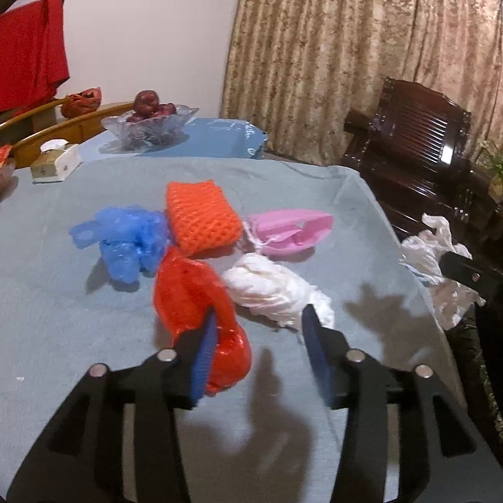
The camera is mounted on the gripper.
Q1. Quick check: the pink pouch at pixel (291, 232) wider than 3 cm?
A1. yes

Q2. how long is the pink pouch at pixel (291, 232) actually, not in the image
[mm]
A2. 81

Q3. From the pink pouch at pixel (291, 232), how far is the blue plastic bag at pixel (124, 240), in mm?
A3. 153

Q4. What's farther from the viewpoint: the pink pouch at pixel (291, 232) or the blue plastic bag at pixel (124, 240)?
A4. pink pouch

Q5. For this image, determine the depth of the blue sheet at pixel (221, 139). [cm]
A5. 59.5

